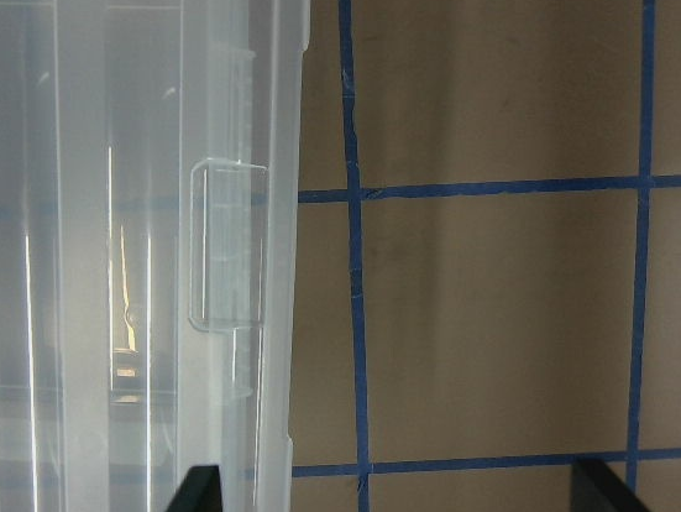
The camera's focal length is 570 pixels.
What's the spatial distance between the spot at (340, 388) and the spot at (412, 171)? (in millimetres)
194
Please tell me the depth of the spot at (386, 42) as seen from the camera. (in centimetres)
45.6
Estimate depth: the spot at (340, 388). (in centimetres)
49.3
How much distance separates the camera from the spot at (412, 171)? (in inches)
18.5
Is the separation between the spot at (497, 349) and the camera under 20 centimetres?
No
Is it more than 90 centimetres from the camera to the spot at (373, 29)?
No
